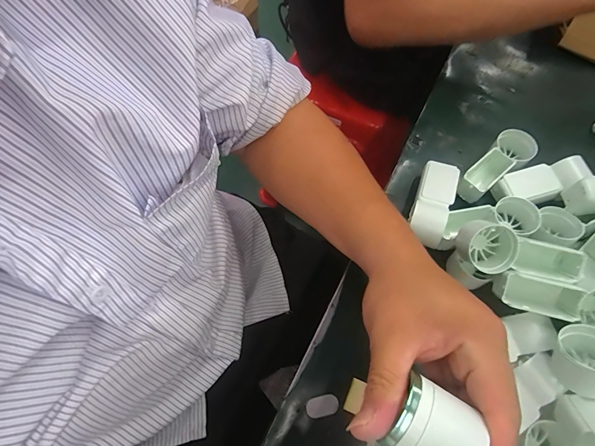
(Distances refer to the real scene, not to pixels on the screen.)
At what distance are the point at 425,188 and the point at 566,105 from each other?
251 mm

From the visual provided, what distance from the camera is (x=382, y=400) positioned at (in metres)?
0.172

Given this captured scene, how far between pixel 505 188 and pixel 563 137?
0.141m

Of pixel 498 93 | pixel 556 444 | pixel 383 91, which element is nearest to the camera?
pixel 556 444

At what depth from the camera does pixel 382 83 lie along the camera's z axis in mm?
598

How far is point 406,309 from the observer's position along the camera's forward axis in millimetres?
190

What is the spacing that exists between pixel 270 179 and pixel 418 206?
141 mm

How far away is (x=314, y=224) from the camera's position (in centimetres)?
30.8

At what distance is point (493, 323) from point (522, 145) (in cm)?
25.9

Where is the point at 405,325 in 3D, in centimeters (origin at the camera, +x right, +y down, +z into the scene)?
(5.9, 5.6, 18.9)

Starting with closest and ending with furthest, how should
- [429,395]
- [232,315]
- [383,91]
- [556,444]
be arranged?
[429,395] → [556,444] → [232,315] → [383,91]

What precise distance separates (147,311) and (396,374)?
203 mm

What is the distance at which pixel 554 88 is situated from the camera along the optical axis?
434mm

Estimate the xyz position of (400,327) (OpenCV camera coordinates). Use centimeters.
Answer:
(5.6, 5.7, 18.9)

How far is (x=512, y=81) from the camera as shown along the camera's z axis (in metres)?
0.422

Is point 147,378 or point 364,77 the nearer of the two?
point 147,378

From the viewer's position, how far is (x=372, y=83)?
61.5 cm

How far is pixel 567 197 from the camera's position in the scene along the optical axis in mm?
320

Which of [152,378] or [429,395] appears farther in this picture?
[152,378]

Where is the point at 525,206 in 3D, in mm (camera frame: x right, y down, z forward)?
(214, -15, 318)

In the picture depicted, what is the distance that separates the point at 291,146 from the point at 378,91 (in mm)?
376

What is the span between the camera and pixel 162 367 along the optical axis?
11.81 inches

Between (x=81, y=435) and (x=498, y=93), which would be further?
(x=498, y=93)
